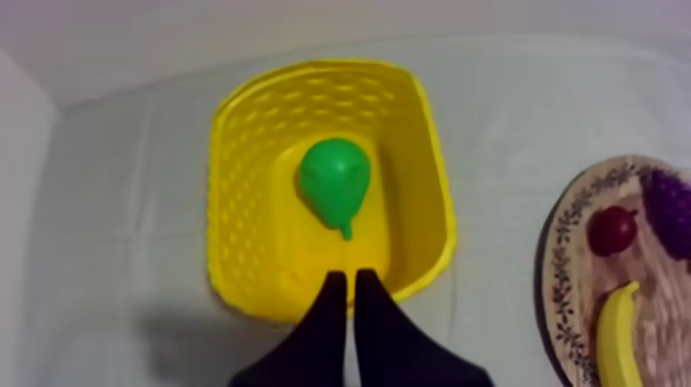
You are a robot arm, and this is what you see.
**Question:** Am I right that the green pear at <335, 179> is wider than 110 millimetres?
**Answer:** no

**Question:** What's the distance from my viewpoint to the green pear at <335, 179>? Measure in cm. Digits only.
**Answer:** 37.2

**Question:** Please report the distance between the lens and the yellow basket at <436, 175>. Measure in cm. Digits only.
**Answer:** 30.7

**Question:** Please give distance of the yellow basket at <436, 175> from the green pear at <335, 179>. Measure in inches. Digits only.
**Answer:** 4.1

